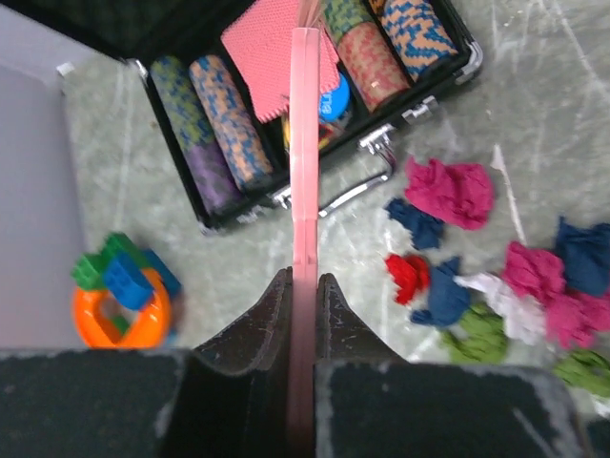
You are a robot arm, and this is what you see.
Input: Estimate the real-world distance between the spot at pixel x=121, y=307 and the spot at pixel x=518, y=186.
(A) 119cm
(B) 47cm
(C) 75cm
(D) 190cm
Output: B
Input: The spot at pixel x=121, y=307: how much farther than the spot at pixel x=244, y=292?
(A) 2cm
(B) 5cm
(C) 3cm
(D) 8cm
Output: D
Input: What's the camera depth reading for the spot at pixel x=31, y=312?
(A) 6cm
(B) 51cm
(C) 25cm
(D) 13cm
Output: B
